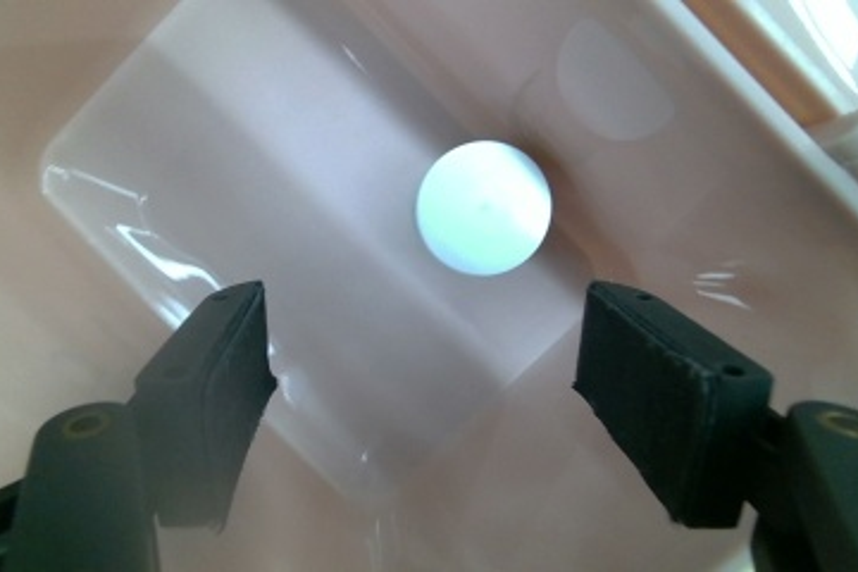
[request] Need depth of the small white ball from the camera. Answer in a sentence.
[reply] In this image, the depth of the small white ball is roughly 0.154 metres.
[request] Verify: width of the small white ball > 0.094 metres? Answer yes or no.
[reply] No
